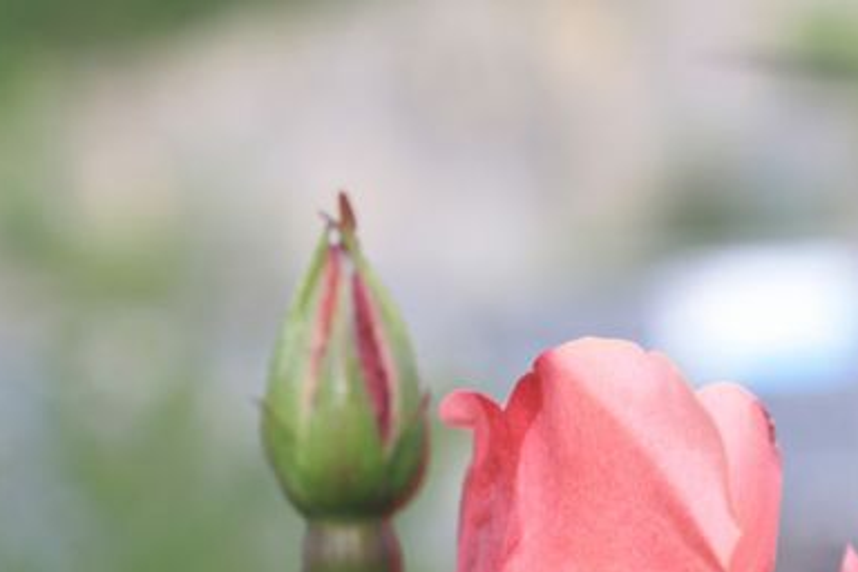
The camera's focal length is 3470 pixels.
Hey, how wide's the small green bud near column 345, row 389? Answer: 1.3 centimeters
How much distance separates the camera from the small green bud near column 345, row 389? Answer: 28.9 centimeters
